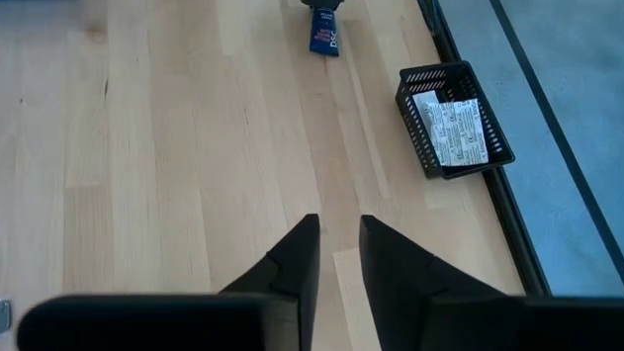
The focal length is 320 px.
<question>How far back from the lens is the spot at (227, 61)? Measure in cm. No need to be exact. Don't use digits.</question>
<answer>forty-four centimetres</answer>
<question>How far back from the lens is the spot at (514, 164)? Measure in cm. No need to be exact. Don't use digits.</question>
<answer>one hundred fifty-one centimetres</answer>
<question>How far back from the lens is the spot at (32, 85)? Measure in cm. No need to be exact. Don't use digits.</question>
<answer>thirty-eight centimetres</answer>
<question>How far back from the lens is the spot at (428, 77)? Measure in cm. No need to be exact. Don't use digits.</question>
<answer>forty-four centimetres</answer>
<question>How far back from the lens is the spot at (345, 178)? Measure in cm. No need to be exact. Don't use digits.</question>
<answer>forty-one centimetres</answer>
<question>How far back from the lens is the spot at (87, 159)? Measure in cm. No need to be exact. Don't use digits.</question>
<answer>thirty-six centimetres</answer>
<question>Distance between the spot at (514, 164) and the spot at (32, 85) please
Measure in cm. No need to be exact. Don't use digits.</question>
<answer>one hundred seventy-two centimetres</answer>
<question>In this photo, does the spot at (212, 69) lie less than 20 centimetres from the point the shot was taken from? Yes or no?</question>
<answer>no</answer>
